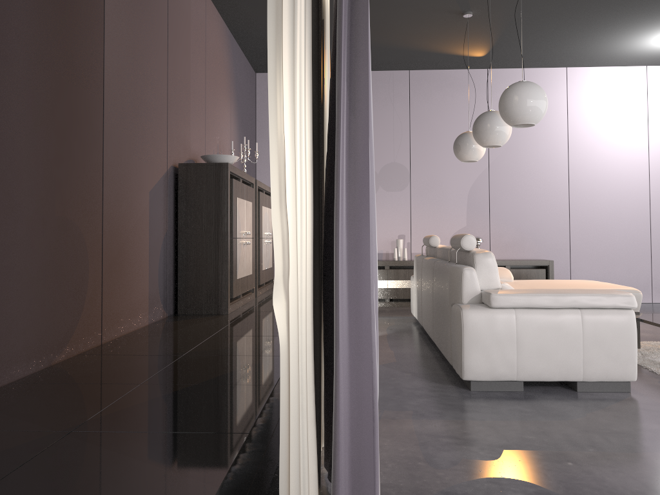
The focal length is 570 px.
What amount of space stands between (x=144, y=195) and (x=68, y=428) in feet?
6.86

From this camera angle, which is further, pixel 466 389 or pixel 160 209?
pixel 160 209

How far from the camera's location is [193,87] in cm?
459

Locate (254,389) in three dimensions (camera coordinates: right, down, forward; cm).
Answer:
(-27, 60, 202)

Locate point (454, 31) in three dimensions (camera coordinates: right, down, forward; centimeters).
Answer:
(131, -197, 601)

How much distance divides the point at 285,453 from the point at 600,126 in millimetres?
7244

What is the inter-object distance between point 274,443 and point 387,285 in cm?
494

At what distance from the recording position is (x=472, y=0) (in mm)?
5215

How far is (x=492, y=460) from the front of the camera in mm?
2135

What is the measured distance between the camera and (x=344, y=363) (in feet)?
5.26

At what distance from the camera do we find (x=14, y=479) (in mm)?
1274

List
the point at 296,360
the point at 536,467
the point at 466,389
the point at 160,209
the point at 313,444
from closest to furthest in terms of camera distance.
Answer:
the point at 296,360 → the point at 313,444 → the point at 536,467 → the point at 466,389 → the point at 160,209

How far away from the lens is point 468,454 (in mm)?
2200

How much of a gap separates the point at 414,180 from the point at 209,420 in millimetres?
5942

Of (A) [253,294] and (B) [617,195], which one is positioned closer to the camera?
(A) [253,294]

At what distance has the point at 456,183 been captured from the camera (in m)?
7.31

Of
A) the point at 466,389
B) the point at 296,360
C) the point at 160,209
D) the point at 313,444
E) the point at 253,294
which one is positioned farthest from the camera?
the point at 253,294

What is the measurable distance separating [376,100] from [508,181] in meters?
1.98

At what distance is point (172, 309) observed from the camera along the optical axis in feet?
13.2

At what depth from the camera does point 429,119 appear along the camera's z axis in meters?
7.35

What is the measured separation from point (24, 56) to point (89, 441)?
155 cm

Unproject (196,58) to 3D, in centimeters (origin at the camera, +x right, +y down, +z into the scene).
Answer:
(-110, -132, 468)

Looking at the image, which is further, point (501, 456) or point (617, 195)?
point (617, 195)
